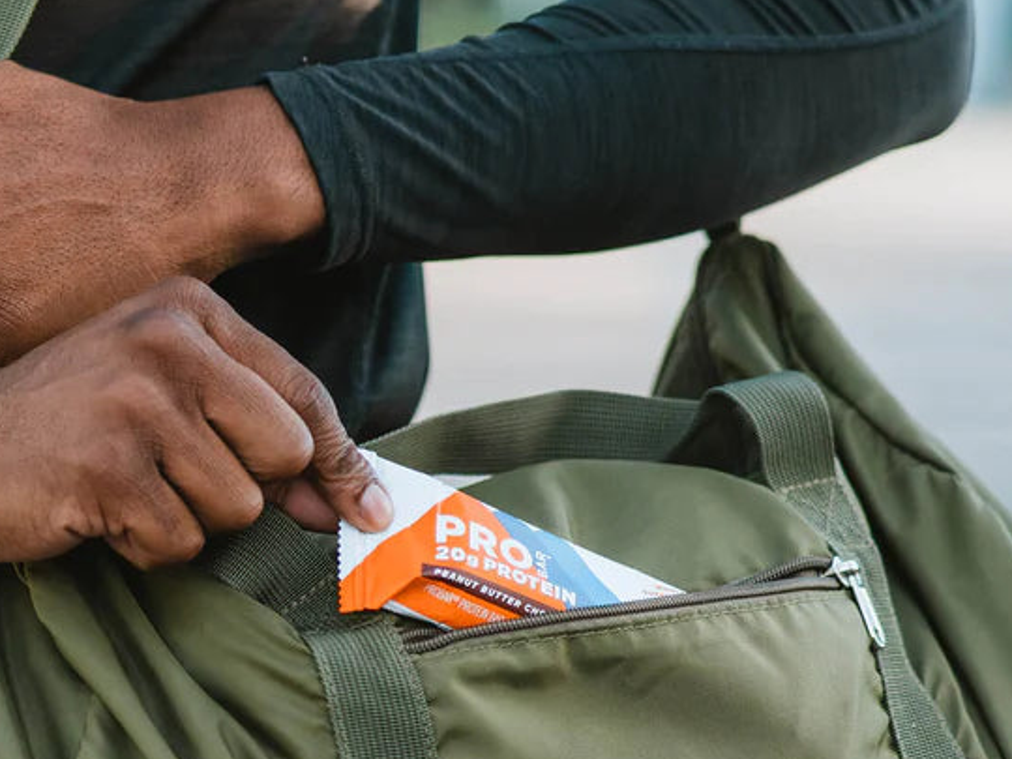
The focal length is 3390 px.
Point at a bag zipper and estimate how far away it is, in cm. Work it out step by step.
Pixel: (671, 602)
Edge pixels: (401, 639), (863, 580)
Apparent span = √((863 − 401)² + (639 − 580)²) = 466 px
Actual span ≈ 14.7 cm
Depth = focal length × actual span ÷ apparent span = 3390 × 14.7 ÷ 466 = 106.9 cm
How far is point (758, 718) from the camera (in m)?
1.028
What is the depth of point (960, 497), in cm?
112.6
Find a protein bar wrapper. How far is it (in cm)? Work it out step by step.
Pixel: (471, 563)
Edge pixels: (340, 540), (677, 593)
Apparent span = √((677 − 340)² + (593 − 540)²) = 341 px
Actual span ≈ 10.2 cm
Depth = focal length × actual span ÷ apparent span = 3390 × 10.2 ÷ 341 = 101.4 cm
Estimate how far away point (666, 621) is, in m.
1.030
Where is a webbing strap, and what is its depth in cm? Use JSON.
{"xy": [907, 711], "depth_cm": 106.9}
